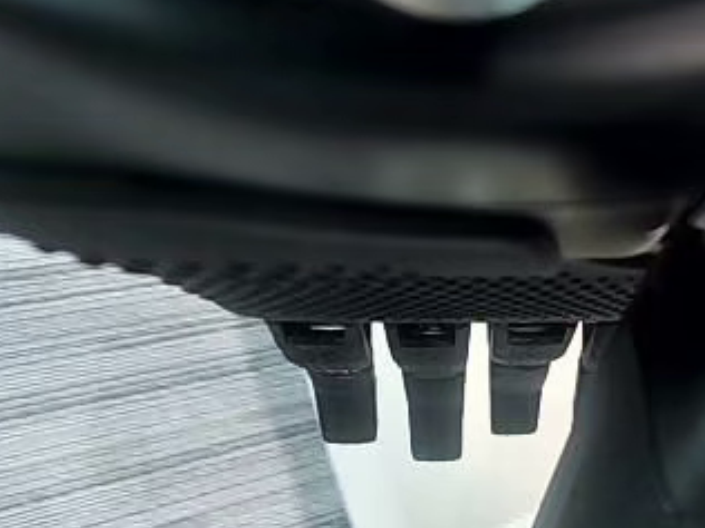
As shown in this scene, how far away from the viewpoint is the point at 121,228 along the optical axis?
0.241 feet

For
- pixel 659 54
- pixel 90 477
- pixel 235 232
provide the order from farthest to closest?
pixel 90 477, pixel 235 232, pixel 659 54

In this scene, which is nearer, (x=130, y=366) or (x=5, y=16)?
(x=5, y=16)

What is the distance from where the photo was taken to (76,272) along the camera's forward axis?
26.45 inches

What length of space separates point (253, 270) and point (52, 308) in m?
0.626

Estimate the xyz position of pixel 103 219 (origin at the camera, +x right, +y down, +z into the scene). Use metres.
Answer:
(-0.023, -0.003, 0.072)

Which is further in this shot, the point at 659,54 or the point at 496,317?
the point at 496,317

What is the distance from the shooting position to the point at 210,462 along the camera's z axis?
0.606 meters

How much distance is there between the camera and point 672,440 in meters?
0.064

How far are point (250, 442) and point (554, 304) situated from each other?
56.4 centimetres

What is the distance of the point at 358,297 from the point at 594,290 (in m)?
0.030

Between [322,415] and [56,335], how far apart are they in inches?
22.06

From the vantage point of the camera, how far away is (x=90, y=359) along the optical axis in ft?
2.095

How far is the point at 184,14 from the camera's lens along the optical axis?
57 millimetres

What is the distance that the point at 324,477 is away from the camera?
60.6 cm

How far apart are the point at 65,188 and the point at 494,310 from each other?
0.158ft

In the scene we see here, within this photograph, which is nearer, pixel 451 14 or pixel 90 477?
pixel 451 14

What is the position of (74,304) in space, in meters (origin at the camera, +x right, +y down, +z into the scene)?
(-0.234, 0.041, 0.659)

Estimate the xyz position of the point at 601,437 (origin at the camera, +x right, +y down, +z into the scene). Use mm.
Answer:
(29, 20, 74)

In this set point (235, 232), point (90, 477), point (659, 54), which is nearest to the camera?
point (659, 54)

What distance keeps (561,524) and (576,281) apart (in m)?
0.031

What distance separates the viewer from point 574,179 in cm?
6.0

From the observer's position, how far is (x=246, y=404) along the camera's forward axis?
630mm
